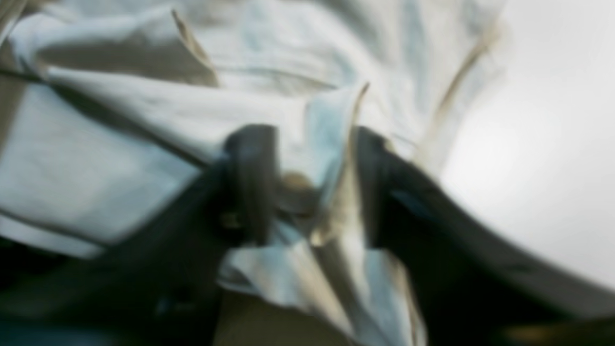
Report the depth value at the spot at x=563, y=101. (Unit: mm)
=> 170
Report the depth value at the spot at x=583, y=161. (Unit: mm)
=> 168
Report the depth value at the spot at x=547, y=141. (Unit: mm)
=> 168
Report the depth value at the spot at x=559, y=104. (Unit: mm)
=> 170
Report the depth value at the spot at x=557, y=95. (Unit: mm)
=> 171
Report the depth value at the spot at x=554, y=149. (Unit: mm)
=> 168
